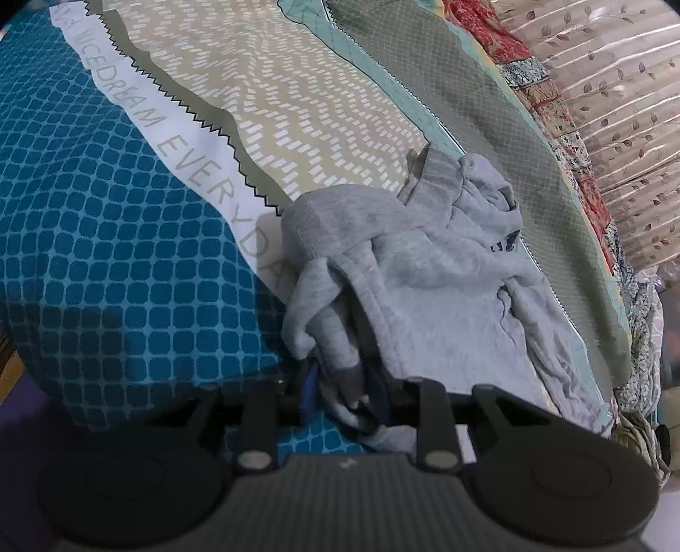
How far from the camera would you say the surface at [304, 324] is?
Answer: About 14.4 centimeters.
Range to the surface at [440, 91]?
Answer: 47.2 centimeters.
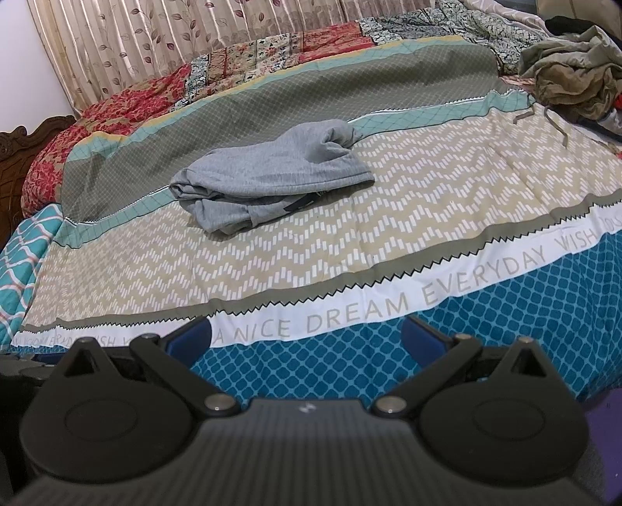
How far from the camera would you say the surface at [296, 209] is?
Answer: About 37.4 centimeters.
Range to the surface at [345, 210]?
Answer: 34.2 centimeters.
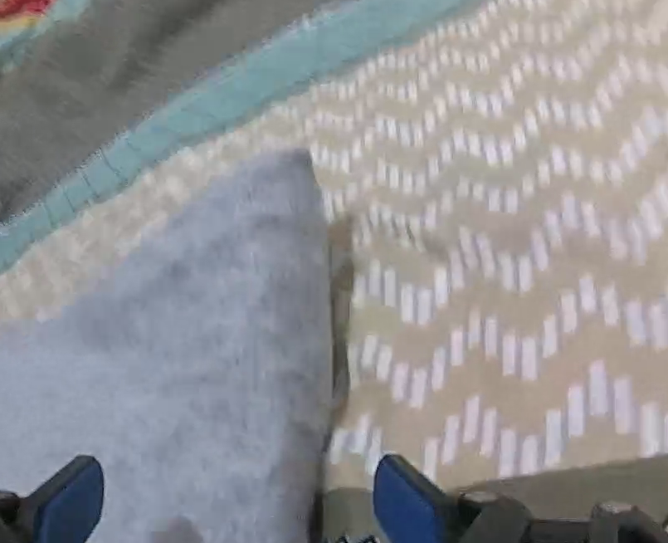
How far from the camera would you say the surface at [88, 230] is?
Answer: About 49.7 centimeters.
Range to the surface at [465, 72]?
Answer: 31.2 centimeters.
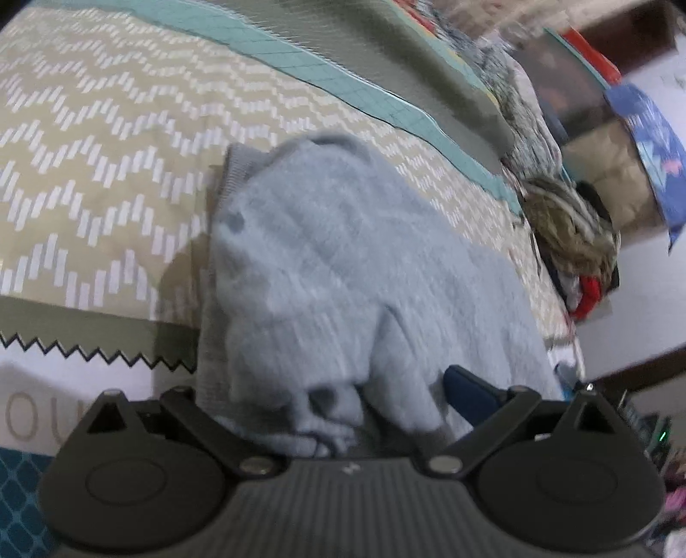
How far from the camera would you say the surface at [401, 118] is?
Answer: About 37.9 centimeters.
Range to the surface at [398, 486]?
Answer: 5.4 centimeters.
